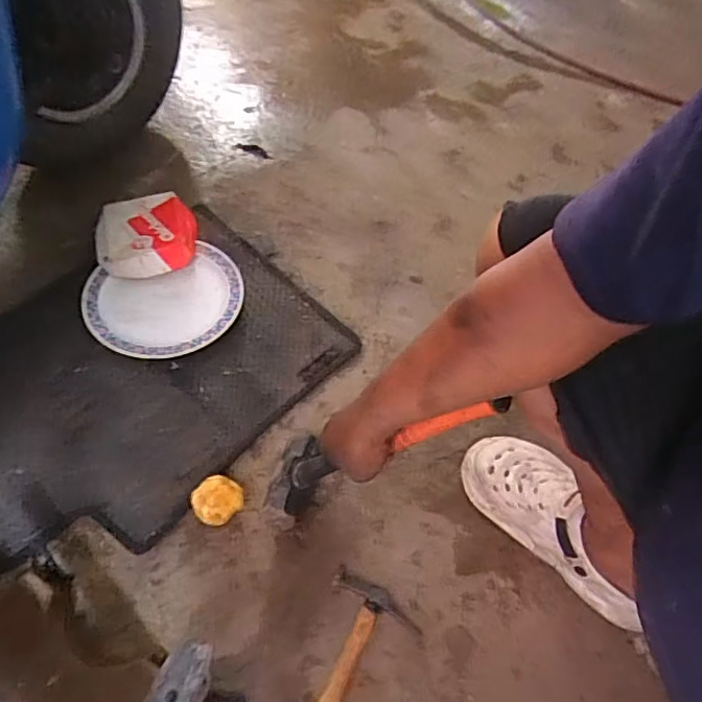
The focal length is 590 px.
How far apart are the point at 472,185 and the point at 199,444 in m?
0.76

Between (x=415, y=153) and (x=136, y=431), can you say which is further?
(x=415, y=153)

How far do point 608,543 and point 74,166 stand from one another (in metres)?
1.04

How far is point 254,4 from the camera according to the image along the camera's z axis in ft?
4.88

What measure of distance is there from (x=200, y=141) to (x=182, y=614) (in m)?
0.88

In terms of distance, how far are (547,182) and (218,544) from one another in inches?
37.40

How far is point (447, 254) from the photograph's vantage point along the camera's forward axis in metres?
1.06

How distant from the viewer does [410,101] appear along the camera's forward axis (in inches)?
52.24

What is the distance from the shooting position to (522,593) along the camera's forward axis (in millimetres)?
759

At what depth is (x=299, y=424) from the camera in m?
0.87

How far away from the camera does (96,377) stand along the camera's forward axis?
877 mm

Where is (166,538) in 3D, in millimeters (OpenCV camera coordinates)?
(-240, 244, 766)

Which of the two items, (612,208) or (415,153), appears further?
(415,153)

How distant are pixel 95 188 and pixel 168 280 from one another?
0.937 feet

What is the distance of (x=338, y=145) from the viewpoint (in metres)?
1.22

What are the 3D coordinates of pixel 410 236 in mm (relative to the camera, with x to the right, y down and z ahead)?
(109, -212, 1090)

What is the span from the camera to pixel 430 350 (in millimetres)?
495

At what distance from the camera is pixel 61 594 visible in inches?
28.36

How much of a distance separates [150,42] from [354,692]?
1.11 m

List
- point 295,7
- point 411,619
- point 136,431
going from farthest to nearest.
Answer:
1. point 295,7
2. point 136,431
3. point 411,619

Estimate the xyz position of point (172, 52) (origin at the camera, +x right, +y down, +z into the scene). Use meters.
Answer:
(-0.343, -0.575, 1.136)

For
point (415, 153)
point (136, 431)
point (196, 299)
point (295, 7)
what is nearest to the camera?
point (136, 431)

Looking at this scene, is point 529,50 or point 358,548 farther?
point 529,50
